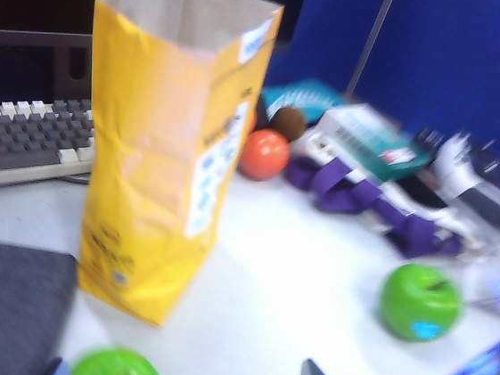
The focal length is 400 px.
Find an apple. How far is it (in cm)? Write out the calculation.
Location: (422, 303)
Opposite edges: (395, 334), (441, 272)
Span in the image = sqrt((441 - 395)**2 + (334 - 272)**2) = 77 px
True span ~ 8.2 cm
Distance from the camera = focal length * true span / span in the image = 400 * 8.2 / 77 = 42.6 cm
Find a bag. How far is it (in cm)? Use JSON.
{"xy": [182, 53], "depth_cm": 22.7}
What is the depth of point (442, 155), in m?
0.674
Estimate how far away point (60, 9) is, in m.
0.443
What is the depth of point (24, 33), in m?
0.437
